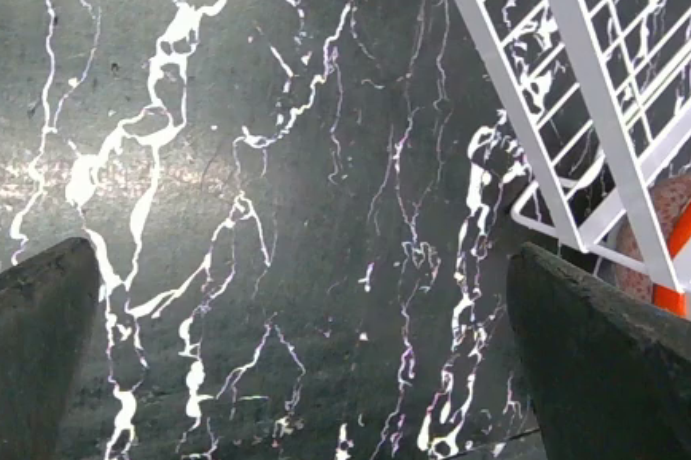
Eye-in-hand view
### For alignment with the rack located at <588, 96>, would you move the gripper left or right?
Right

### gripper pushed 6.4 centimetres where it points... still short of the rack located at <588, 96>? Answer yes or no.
Yes

